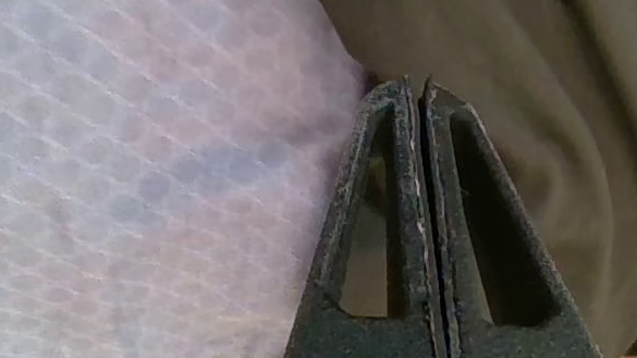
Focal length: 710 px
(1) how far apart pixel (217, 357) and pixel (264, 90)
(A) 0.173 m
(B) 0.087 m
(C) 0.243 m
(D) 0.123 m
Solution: B
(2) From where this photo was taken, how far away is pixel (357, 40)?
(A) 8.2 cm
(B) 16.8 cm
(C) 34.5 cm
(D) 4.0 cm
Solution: B
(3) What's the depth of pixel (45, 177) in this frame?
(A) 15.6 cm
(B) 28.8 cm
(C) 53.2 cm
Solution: A
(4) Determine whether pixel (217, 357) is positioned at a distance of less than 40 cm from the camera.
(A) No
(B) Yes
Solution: B
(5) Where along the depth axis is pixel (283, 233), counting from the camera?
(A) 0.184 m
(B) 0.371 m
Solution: A
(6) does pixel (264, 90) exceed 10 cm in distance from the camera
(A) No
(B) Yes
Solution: B
